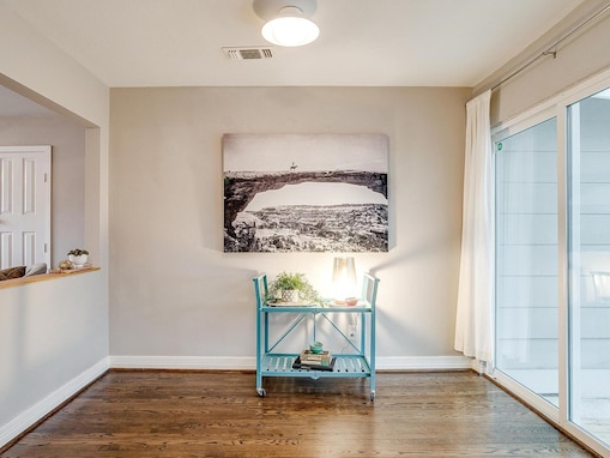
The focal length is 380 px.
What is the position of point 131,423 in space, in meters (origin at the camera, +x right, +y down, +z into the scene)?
(-1.08, 1.21, 2.29)

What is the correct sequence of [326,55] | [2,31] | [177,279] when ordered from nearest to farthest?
[2,31]
[326,55]
[177,279]

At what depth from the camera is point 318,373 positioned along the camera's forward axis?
273 cm

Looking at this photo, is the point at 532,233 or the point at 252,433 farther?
the point at 532,233

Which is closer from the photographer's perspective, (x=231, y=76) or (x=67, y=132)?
(x=231, y=76)

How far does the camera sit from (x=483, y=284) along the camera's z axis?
3.07 meters

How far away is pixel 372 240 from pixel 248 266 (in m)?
1.08

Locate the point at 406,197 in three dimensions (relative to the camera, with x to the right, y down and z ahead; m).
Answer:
(0.87, -0.27, 3.34)

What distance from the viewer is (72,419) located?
233 cm

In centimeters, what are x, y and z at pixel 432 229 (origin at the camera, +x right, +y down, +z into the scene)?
(108, 1, 334)

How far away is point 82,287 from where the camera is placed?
2.84 metres

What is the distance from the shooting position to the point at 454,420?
2.44 meters

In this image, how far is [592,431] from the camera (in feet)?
7.15

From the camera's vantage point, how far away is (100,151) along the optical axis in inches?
122

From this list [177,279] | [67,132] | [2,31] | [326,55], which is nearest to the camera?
[2,31]

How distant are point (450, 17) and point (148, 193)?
2.57 m

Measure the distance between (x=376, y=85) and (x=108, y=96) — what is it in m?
2.31

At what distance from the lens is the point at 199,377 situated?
121 inches

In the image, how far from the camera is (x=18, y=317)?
2.15 metres

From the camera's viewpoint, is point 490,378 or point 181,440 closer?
point 181,440

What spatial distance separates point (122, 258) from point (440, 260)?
2.74 m

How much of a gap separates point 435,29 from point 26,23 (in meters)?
2.49

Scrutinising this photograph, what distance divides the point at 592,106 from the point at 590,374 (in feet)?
4.98
